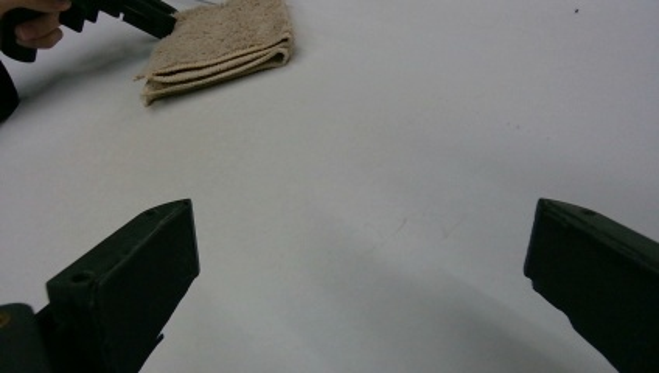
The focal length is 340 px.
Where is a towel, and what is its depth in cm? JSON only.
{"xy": [229, 41], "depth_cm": 27.5}
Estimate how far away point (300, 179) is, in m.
0.18
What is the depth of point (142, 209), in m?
0.20
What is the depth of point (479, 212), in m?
0.15
